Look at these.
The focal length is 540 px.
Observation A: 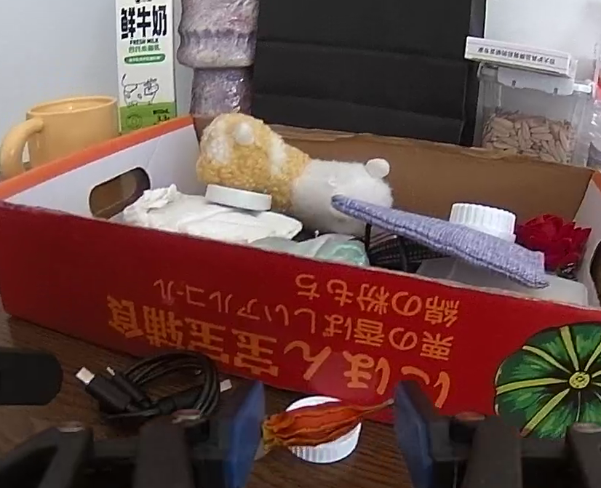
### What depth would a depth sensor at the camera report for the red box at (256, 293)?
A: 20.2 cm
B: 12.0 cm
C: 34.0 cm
A

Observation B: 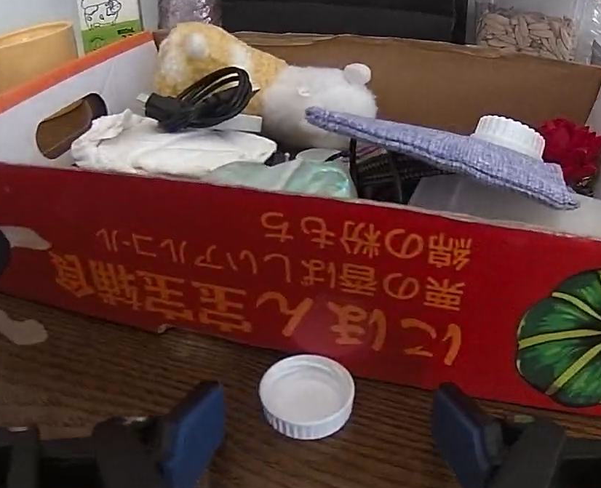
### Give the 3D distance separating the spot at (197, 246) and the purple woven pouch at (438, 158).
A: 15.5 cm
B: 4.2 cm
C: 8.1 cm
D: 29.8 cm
C

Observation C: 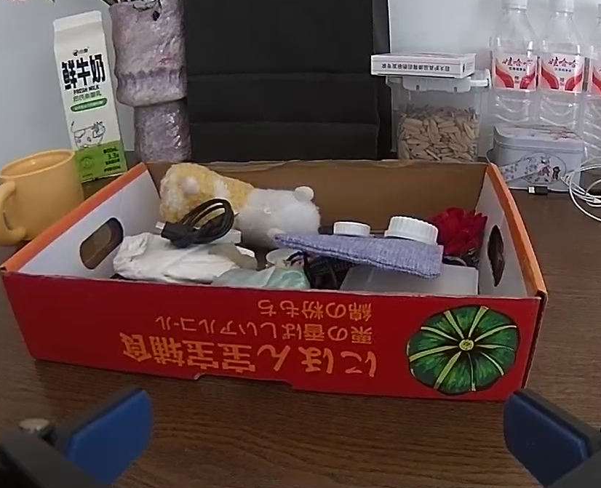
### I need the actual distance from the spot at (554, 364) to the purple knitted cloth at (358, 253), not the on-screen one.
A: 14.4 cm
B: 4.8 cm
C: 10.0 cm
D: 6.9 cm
A

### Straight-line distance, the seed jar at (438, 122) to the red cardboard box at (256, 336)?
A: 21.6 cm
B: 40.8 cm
B

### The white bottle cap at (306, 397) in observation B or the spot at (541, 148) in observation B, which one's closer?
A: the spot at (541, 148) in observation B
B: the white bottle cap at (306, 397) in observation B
B

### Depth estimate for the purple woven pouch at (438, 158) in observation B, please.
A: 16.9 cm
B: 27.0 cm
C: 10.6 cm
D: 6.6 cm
A

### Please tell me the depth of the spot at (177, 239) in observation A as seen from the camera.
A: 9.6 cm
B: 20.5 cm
B

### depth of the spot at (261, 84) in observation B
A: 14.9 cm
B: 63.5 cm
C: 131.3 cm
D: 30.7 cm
D

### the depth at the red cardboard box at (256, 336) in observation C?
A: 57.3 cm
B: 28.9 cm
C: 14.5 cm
B

